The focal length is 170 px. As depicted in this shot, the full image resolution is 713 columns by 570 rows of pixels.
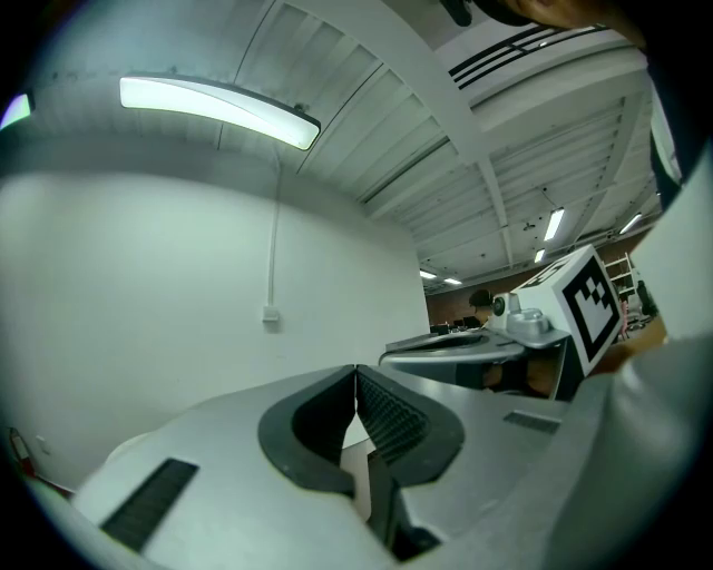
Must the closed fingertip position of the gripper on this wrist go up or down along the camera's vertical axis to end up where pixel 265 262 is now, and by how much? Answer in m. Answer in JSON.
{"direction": "up", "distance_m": 0.194}

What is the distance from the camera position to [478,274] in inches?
201.96

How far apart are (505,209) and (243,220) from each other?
9.988 ft

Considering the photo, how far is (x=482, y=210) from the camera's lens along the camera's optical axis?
6.549 ft

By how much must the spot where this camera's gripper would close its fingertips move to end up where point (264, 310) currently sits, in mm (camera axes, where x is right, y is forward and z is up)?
(-535, 787, -97)

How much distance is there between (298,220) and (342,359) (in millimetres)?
1101

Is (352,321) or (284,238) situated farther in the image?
(352,321)

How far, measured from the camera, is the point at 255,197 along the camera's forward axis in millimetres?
1030

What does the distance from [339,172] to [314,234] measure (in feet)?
2.22

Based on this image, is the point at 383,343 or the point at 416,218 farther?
the point at 416,218

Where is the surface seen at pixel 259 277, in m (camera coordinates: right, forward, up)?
(-0.593, 0.948, 0.039)

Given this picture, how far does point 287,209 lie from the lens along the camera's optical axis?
1184 mm

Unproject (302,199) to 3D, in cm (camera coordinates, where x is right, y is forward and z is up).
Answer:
(-44.8, 129.1, 71.0)

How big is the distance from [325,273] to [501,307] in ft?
3.97

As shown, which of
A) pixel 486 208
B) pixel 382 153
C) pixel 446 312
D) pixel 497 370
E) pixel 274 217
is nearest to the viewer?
pixel 497 370

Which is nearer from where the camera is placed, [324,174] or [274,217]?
[274,217]

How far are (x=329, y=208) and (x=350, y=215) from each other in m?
0.25

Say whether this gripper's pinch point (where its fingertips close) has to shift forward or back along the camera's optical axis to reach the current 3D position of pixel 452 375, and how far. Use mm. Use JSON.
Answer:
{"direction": "back", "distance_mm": 31}

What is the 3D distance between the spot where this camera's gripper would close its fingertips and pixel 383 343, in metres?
1.48

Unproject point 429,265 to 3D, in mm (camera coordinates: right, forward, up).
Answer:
(1884, 4083, 478)

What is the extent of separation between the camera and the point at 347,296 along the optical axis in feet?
4.41

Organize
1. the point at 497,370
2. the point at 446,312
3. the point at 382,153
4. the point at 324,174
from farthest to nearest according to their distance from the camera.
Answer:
the point at 446,312
the point at 324,174
the point at 382,153
the point at 497,370

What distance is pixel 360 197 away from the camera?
1733 millimetres

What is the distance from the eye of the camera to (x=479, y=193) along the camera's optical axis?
5.435 feet

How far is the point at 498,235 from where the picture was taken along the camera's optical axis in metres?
2.67

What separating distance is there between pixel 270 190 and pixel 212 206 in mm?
449

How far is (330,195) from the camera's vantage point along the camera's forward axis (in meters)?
1.51
